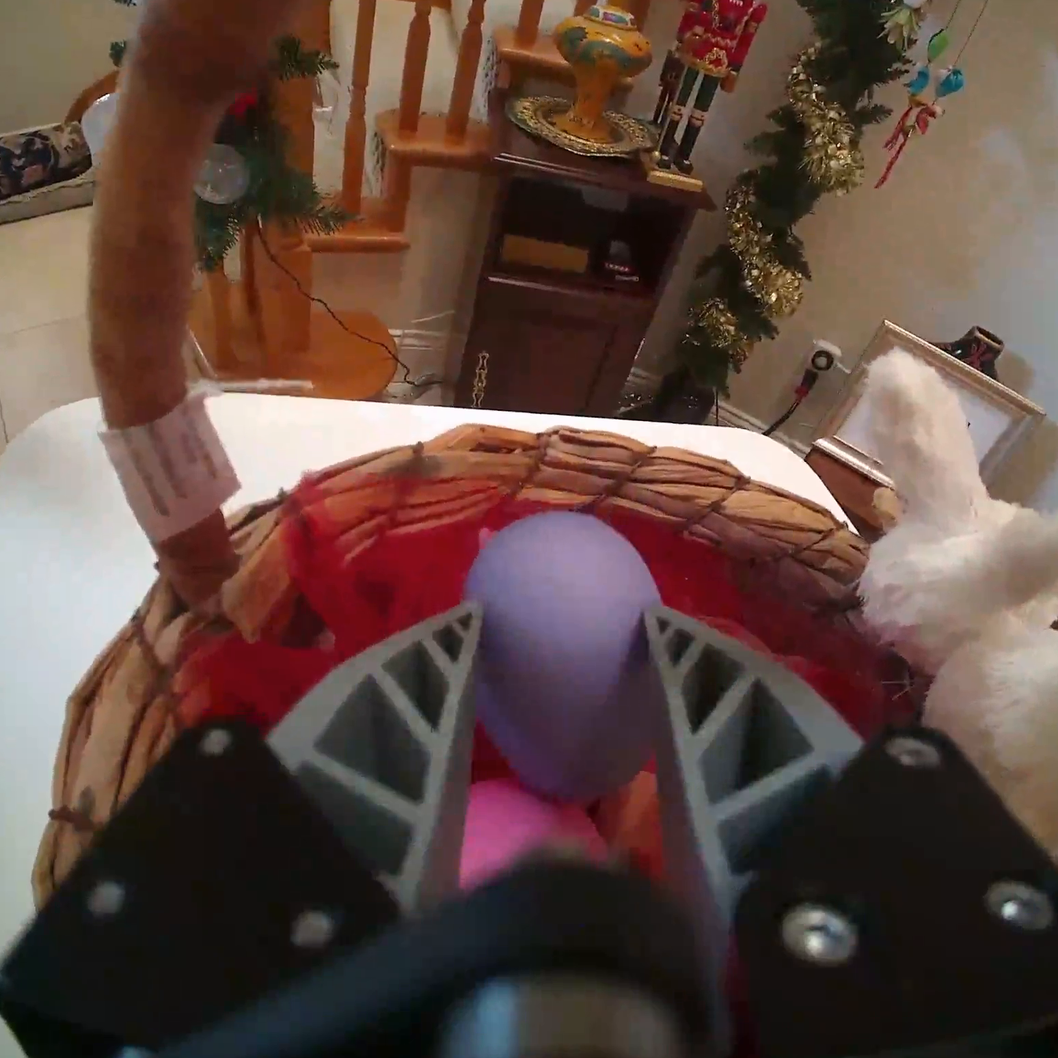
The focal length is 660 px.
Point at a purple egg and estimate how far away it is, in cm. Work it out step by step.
Pixel: (556, 673)
Opposite edges: (552, 796), (566, 512)
Size in the image = sqrt((566 - 552)^2 + (796 - 512)^2) = 284 px
Physical size ≈ 5.2 cm
Depth = focal length * physical size / size in the image = 660 * 5.2 / 284 = 12.1 cm
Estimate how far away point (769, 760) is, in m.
0.089
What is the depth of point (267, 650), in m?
0.143
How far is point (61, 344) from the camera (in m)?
1.355
